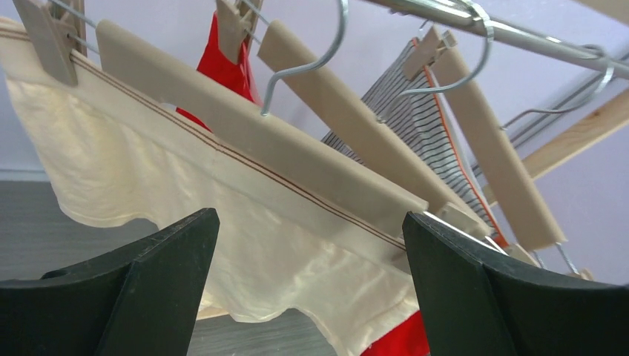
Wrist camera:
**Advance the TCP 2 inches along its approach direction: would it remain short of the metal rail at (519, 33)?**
yep

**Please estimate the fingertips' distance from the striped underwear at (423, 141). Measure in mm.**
The striped underwear at (423, 141) is 197 millimeters away.

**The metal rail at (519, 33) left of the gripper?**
nope

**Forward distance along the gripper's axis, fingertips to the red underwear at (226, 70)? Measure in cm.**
Around 14.3 centimeters to go.

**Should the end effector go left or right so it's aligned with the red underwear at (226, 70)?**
Left, that's it.

